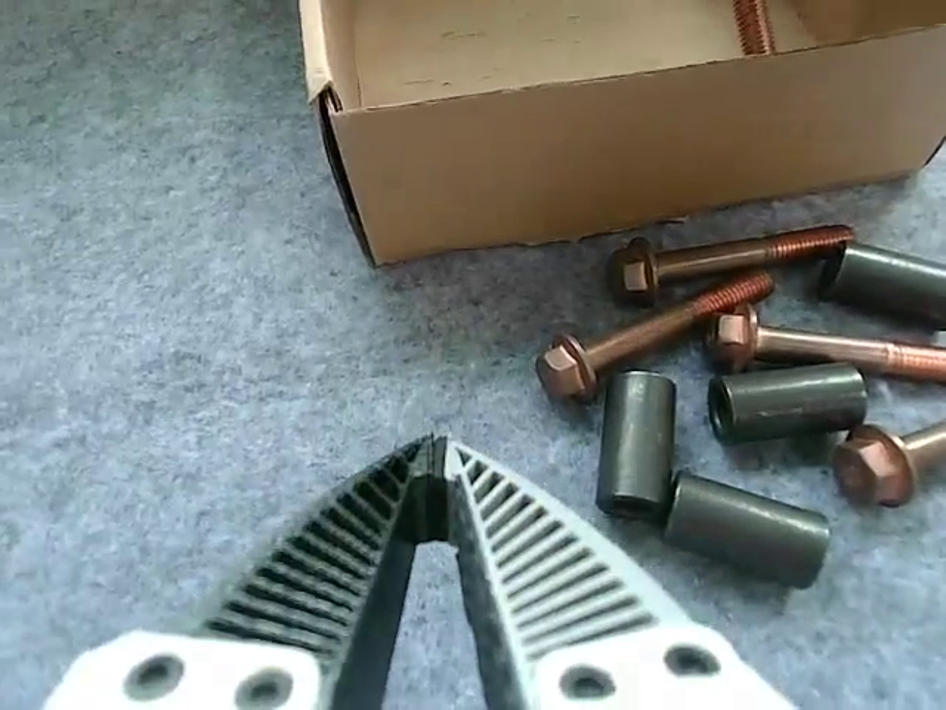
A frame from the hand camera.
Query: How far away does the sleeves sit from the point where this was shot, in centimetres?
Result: approx. 15.5 cm
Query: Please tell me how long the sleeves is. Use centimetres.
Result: approx. 3.5 cm
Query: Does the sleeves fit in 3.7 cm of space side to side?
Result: yes
